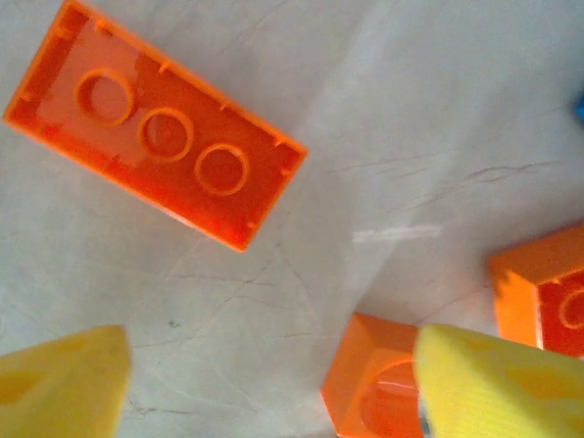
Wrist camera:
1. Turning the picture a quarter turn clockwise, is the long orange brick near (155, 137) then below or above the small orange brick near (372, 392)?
above
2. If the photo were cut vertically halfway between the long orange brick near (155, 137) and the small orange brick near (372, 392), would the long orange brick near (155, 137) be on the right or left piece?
left
